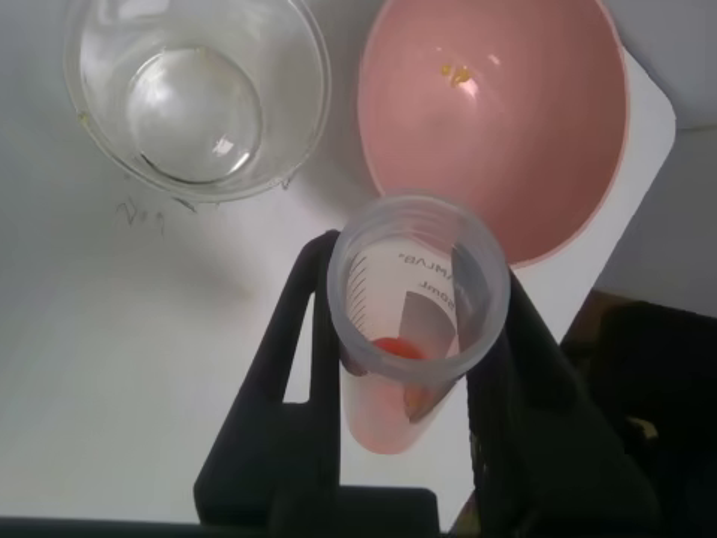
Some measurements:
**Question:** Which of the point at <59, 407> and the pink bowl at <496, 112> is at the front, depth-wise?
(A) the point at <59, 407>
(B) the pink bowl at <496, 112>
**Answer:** (A)

